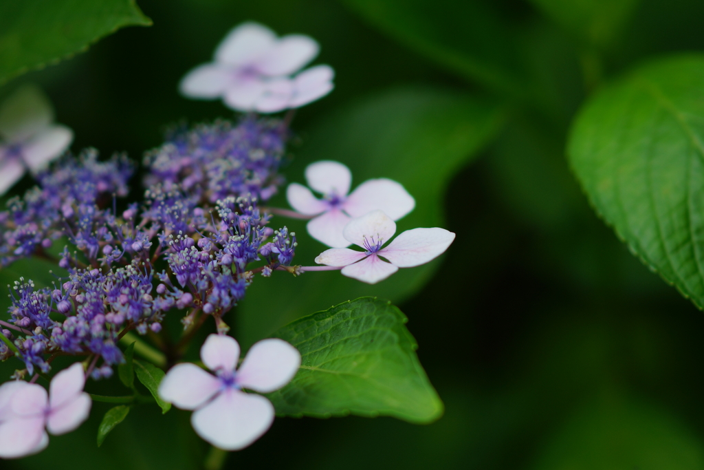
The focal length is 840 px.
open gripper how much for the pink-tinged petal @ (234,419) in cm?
1.3 centimetres
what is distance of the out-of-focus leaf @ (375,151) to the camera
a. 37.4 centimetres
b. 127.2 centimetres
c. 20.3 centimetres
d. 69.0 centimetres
c
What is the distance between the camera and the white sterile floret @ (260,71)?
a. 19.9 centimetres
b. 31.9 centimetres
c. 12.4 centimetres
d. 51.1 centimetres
a
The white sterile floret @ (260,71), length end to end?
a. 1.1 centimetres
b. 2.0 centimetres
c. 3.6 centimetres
c
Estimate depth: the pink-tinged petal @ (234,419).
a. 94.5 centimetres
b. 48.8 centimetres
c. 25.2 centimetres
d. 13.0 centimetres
d
